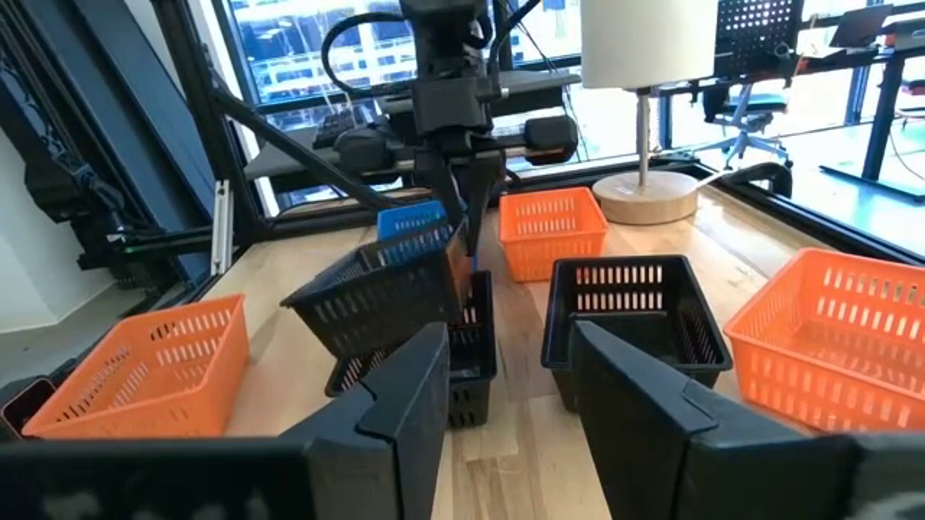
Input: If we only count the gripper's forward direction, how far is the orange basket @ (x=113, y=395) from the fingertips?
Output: 22.1 cm.
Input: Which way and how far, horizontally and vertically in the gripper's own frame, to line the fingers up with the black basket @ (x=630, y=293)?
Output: Right: 13.3 cm and down: 11.9 cm.
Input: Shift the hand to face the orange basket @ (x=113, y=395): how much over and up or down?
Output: Left: 30.3 cm and down: 17.9 cm.
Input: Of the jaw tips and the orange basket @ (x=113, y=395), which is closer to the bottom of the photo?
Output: The orange basket @ (x=113, y=395).
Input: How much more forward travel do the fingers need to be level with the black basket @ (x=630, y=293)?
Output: 29.0 cm.
